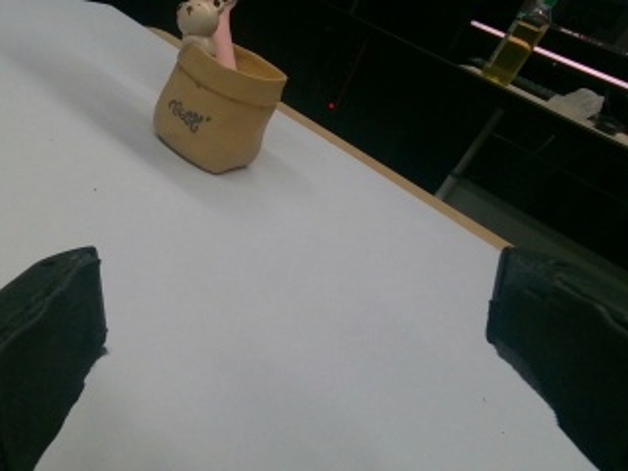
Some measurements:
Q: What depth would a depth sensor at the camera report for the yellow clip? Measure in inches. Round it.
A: yellow clip not found
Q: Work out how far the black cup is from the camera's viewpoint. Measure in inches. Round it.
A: black cup not found
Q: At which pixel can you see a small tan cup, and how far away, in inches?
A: <218, 108>, 11 in
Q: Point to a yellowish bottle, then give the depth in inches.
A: <519, 38>, 43 in
